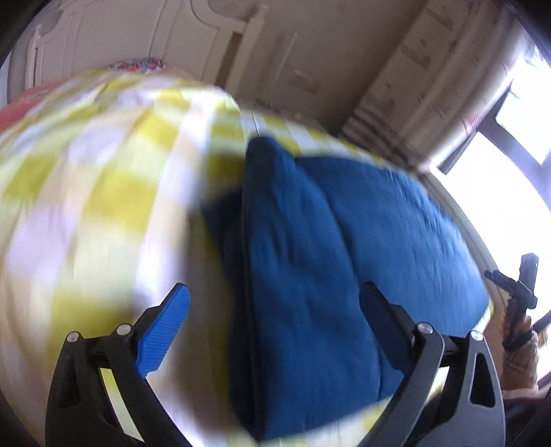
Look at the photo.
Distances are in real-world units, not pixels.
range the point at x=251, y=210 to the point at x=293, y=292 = 7 centimeters
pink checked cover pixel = Pink checked cover not found
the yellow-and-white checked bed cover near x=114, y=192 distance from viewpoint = 13 centimeters
